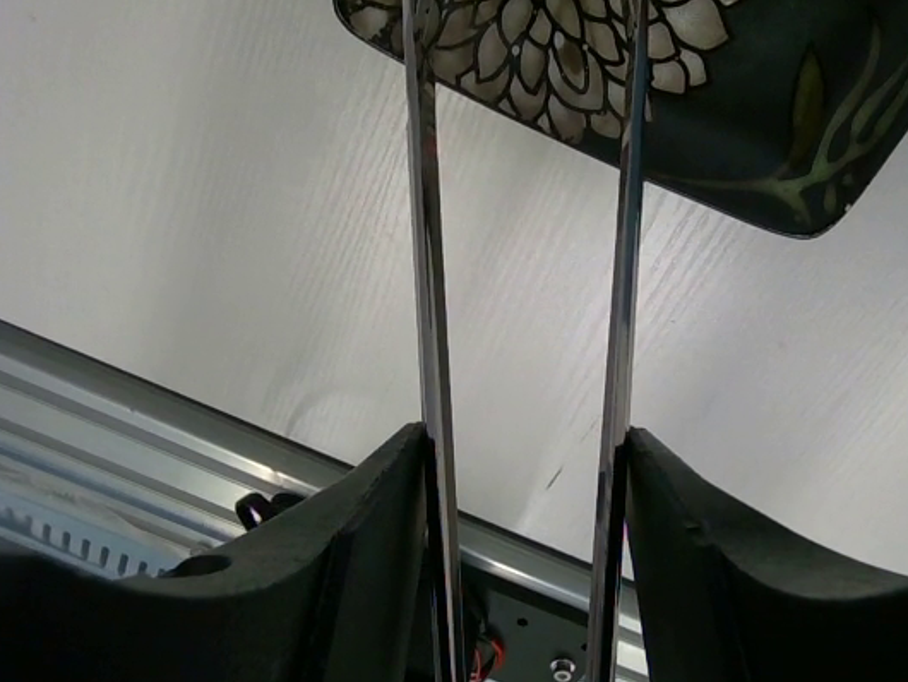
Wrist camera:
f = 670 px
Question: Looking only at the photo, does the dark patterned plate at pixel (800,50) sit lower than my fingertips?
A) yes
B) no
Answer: B

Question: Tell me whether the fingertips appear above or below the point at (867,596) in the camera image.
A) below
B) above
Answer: B

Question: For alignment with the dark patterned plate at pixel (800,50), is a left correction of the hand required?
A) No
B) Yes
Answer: A

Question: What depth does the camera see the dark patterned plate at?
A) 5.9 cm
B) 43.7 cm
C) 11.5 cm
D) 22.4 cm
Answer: D

